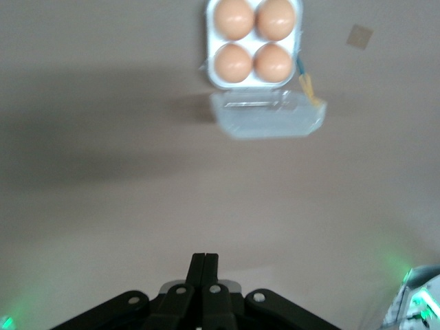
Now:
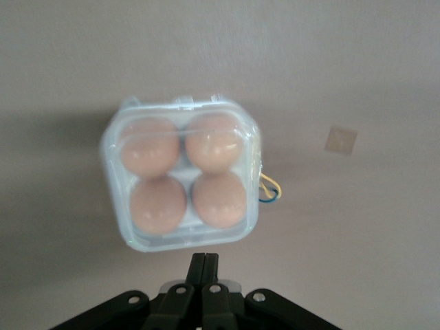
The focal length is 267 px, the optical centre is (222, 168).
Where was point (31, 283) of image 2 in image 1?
[130, 129]
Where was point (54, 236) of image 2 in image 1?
[150, 93]
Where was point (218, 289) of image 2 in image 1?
on the gripper
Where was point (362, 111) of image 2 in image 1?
[379, 12]
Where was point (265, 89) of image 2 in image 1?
out of view
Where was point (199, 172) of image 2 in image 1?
[263, 41]
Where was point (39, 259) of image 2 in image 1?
[138, 111]
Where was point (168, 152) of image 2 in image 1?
[248, 22]
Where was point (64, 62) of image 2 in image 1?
out of view
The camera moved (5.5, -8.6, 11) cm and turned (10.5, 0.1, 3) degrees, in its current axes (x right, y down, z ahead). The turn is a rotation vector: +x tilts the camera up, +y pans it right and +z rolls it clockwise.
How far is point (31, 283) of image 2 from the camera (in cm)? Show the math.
Match in image 1: (130, 129)
Lens distortion: small
Without the rotation = (130, 129) rotated by (-10.5, -0.1, -3) degrees = (130, 183)
Parallax in y = 183 - 283 = -100 px
Pixels from centre = 183 - 168 = 15 px
Depth = (focal length × move down - pixels from centre × move ahead) / parallax = (267 × (-8.6) - 15 × 11) / (-100) = (-2296.2 - 165) / (-100) = -2461.2 / (-100) = 24.6 cm
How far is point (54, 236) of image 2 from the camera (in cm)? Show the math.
Match in image 1: (150, 93)
Lens distortion: small
Without the rotation = (150, 93) rotated by (-10.5, -0.1, -3) degrees = (149, 147)
Parallax in x = 149 - 54 = 95 px
Pixels from centre = 149 - 222 = -73 px
Depth = (focal length × move right - pixels from centre × move ahead) / parallax = (267 × 5.5 - (-73) × 11) / 95 = (1468.5 - (-803)) / 95 = 2271.5 / 95 = 23.9 cm
